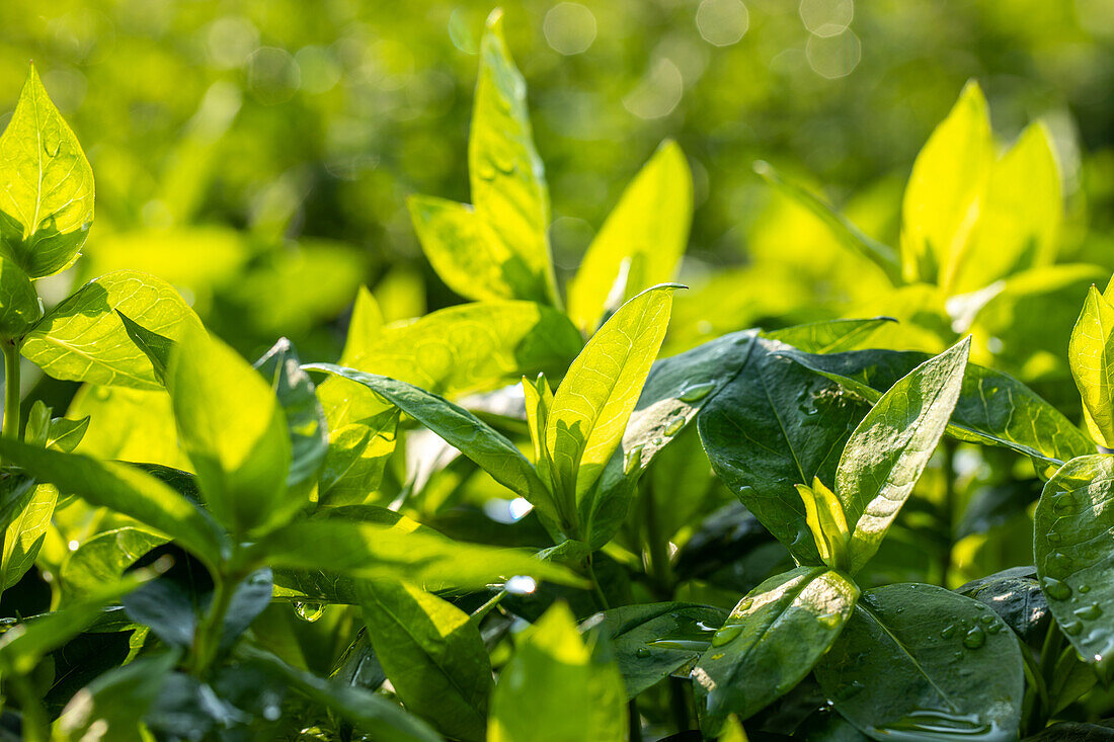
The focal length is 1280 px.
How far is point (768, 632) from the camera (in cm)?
20.4
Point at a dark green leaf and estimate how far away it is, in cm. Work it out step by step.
Pixel: (770, 643)
Edge pixels: (701, 723), (839, 574)
Apparent span = sqrt((839 - 701)^2 + (723 - 574)^2) = 203 px
Actual span: about 3.2 cm
Distance from the camera = focal length * actual span / apparent span = 1280 * 3.2 / 203 = 20.2 cm
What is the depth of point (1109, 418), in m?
0.231
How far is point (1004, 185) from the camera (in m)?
0.339
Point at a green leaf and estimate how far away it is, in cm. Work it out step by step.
Pixel: (399, 556)
Edge pixels: (255, 543), (582, 583)
Apparent span = sqrt((582 - 255)^2 + (583 - 543)^2) = 329 px
Actual span: about 4.8 cm
Distance from the camera = focal length * actual span / apparent span = 1280 * 4.8 / 329 = 18.7 cm
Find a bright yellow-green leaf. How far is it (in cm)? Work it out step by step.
Pixel: (510, 166)
Edge pixels: (488, 19), (535, 300)
Apparent span = sqrt((535 - 488)^2 + (300 - 19)^2) = 285 px
Actual span: about 6.4 cm
Distance from the camera = focal length * actual span / apparent span = 1280 * 6.4 / 285 = 28.7 cm
